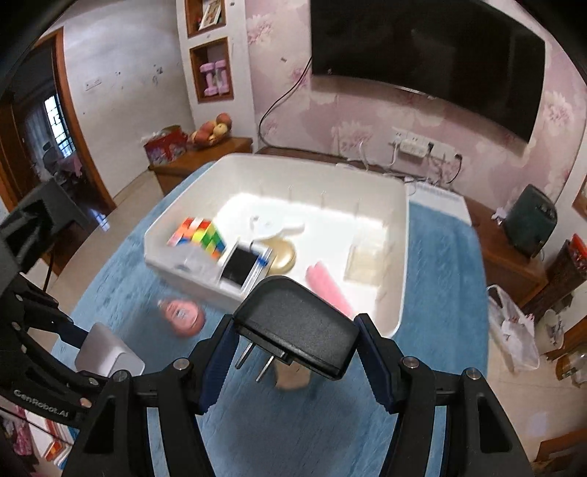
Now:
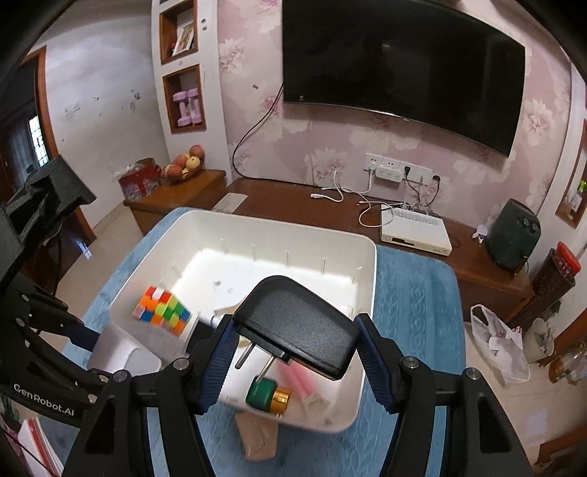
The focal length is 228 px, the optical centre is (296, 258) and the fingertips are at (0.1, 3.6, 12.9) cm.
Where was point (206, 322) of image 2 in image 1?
[244, 248]
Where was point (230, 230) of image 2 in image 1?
[268, 173]
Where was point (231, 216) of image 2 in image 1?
[269, 159]
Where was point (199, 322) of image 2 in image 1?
[236, 249]
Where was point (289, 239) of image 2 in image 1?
[325, 182]
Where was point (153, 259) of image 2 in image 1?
[190, 196]
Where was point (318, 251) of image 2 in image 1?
[352, 195]
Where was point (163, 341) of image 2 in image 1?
[199, 265]
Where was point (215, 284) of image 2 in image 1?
[252, 219]
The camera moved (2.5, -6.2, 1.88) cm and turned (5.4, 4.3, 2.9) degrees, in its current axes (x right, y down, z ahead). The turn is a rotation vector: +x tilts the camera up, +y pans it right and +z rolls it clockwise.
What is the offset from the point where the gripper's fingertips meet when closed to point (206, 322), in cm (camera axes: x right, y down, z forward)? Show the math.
Same point in image 1: (244, 248)
Lens distortion: too large to triangulate
Depth by eye ~ 26.3 cm
Right of the camera ~ -11.4 cm
Down from the camera ~ 8.1 cm
From the fingertips = (right, down, depth) - fingertips = (-11.4, 8.1, 26.3) - (0.1, 3.6, 12.9) = (-11.5, 4.5, 13.4) cm
Between the fingers? no
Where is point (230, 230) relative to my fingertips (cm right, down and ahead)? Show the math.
Same point in image 1: (268, 173)
Lens distortion: too large to triangulate
Depth by eye ~ 35.2 cm
Right of the camera ~ -10.6 cm
Down from the camera ~ -4.5 cm
From the fingertips = (right, down, depth) - fingertips = (-10.6, -4.5, 35.2) - (0.1, 3.6, 12.9) = (-10.7, -8.1, 22.3) cm
Between the fingers? no
